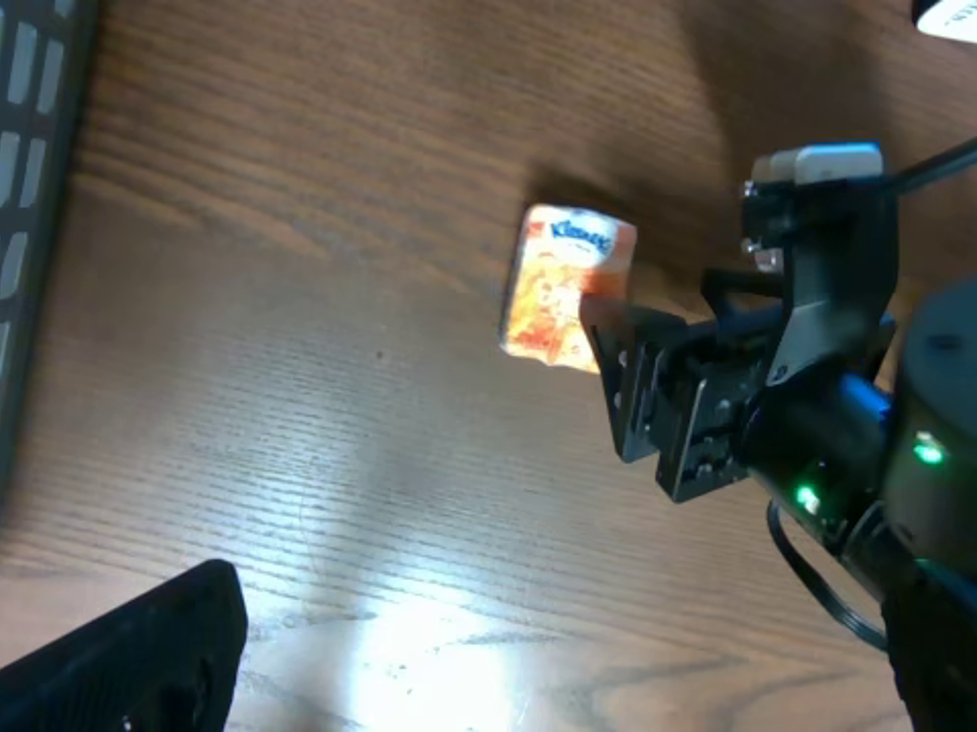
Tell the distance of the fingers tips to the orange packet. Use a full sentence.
The gap from the gripper tips to the orange packet is around 23.4 cm.
